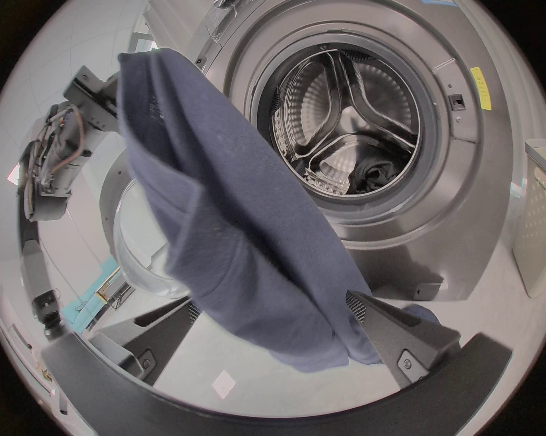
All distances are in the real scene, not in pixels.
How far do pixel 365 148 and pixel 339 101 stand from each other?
16.7 centimetres

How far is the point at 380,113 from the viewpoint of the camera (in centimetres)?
31.1

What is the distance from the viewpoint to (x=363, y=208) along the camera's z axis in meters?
0.262

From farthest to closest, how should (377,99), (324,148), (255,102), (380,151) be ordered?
(324,148) → (380,151) → (377,99) → (255,102)

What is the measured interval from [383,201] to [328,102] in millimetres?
361

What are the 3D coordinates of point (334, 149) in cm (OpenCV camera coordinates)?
(21.3, -23.9, 46.3)

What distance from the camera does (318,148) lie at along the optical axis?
1.626 ft

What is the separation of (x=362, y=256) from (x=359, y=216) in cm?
10.4

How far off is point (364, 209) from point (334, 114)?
33.1 centimetres

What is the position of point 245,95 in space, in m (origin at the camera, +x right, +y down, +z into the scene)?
(-0.052, -0.234, 0.229)

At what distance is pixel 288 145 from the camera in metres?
0.546

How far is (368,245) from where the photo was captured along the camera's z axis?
0.274 meters

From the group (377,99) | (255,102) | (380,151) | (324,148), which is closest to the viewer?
(255,102)

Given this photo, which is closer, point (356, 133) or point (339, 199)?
point (339, 199)

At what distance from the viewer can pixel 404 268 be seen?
243mm

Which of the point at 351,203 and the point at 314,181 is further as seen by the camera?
the point at 314,181

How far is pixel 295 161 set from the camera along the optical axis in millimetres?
548

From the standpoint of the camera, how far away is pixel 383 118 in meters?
0.314

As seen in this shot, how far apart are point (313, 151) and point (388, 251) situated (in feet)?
1.383

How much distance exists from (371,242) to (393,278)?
0.419 feet

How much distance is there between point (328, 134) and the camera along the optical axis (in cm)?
44.1

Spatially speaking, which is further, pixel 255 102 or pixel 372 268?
pixel 372 268

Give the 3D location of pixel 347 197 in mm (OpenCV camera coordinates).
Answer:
(169, -47, 316)
